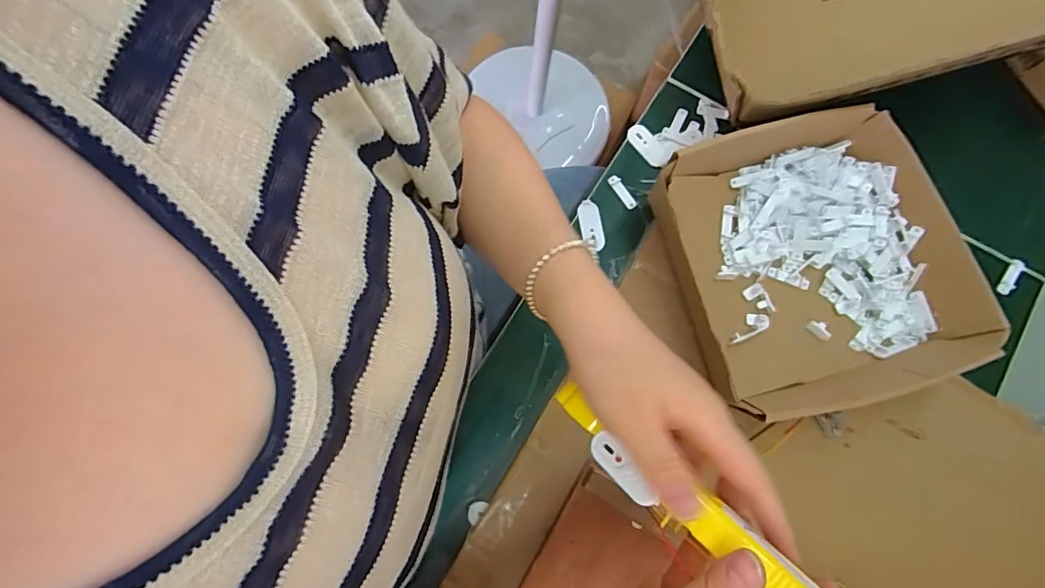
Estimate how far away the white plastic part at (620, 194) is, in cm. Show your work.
Opposite edges: (611, 176), (633, 209)
True span ≈ 3.8 cm
Apparent span = √((633 − 611)² + (209 − 176)²) = 40 px
Focal length ≈ 500 px
Distance from the camera = focal length × true span ÷ apparent span = 500 × 3.8 ÷ 40 = 47.5 cm
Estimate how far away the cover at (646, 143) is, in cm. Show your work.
Opposite edges: (630, 127), (666, 164)
True span ≈ 5.1 cm
Apparent span = √((666 − 630)² + (164 − 127)²) = 52 px
Distance from the camera = focal length × true span ÷ apparent span = 500 × 5.1 ÷ 52 = 49.0 cm
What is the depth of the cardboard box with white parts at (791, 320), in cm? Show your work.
Opposite edges: (782, 119), (877, 402)
True span ≈ 25.6 cm
Apparent span = √((877 − 782)² + (402 − 119)²) = 299 px
Distance from the camera = focal length × true span ÷ apparent span = 500 × 25.6 ÷ 299 = 42.8 cm
